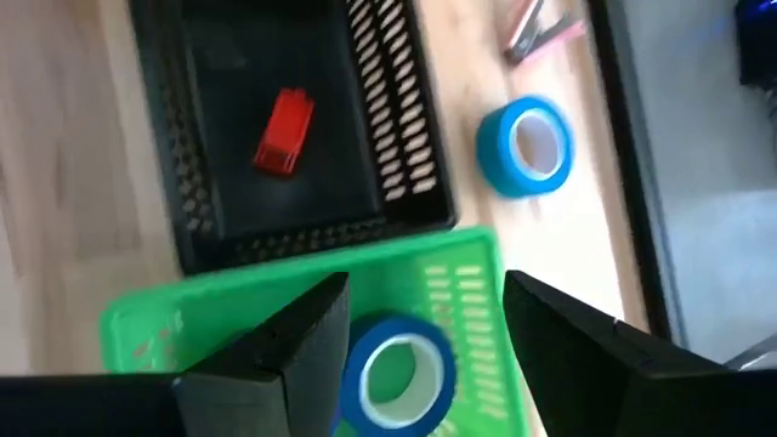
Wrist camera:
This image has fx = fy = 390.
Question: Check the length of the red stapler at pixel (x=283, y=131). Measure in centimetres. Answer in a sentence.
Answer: It comes to about 4.3 cm.

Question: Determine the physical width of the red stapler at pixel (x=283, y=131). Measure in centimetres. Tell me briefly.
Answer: Approximately 1.7 cm.

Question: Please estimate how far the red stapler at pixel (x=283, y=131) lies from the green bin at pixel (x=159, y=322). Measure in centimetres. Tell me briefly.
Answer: Approximately 9.3 cm.

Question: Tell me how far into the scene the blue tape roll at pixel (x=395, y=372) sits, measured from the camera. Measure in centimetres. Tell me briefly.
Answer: Maybe 21.1 cm.

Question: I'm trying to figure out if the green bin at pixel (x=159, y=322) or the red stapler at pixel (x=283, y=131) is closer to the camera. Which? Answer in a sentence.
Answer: Pretty sure it's the green bin.

